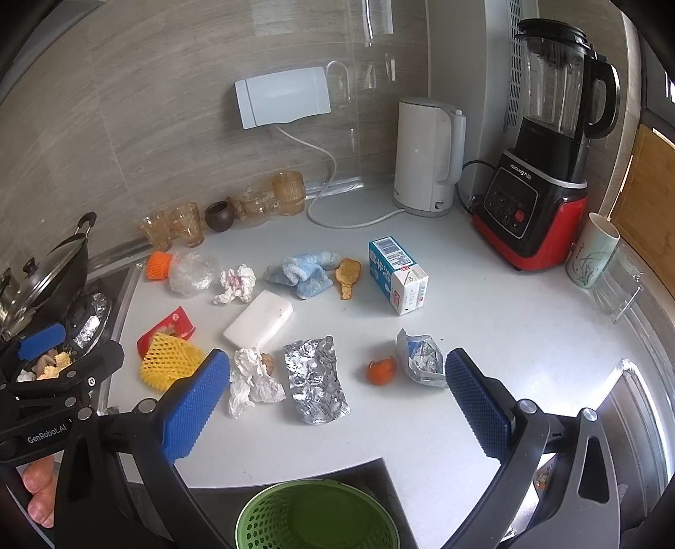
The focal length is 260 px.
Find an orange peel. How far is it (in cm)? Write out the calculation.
Position in the image: (382, 370)
Edge pixels: (366, 375), (396, 369)
Apparent size = √((396 − 366)² + (375 − 369)²) = 31 px
Actual size ≈ 3.6 cm
Distance from the camera = focal length × actual size ÷ apparent size = 260 × 3.6 ÷ 31 = 30.2 cm
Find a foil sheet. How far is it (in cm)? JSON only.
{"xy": [314, 378], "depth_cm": 31.2}
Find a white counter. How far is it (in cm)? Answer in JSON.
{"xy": [506, 321], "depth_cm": 34.2}
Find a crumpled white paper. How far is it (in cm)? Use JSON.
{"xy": [251, 380], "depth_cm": 28.4}
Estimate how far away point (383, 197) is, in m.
0.626
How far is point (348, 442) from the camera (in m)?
0.253
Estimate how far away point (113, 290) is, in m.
0.456
